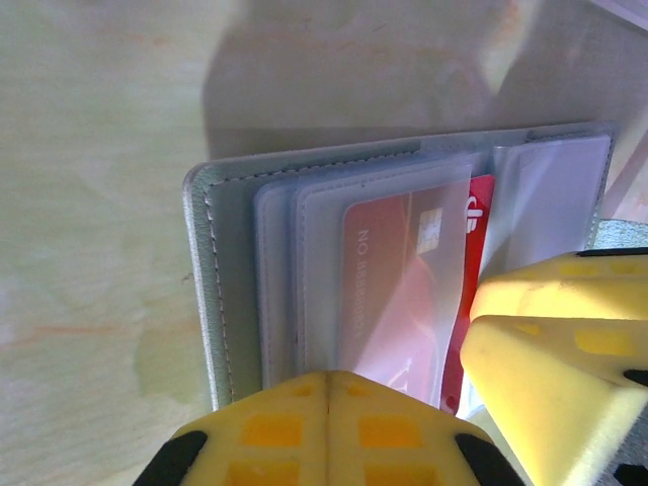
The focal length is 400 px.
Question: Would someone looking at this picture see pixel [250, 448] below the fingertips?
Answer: Yes.

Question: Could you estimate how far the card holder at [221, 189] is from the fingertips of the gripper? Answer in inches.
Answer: 2.0 in.

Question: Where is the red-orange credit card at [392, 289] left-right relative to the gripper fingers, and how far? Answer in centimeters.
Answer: Right by 1.5 cm.

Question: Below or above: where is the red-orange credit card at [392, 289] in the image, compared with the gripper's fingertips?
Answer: Above.

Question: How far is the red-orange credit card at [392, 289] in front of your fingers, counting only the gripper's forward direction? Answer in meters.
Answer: 0.010 m.

